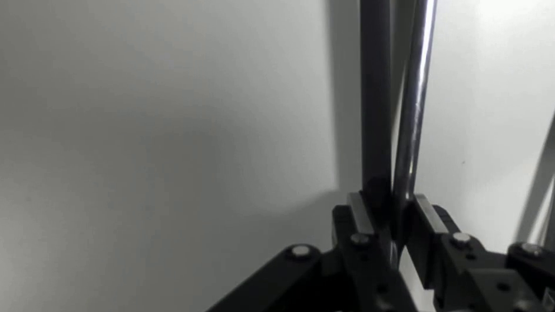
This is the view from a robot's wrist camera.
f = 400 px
The black handle near column 376, row 84 and pixel column 157, row 231 sit about 114 mm from each other.
A straight line from pixel column 513, row 188 to pixel column 162, row 188 would be 153 mm long.
The distance from the camera to the black handle near column 376, row 84 is 153 mm.
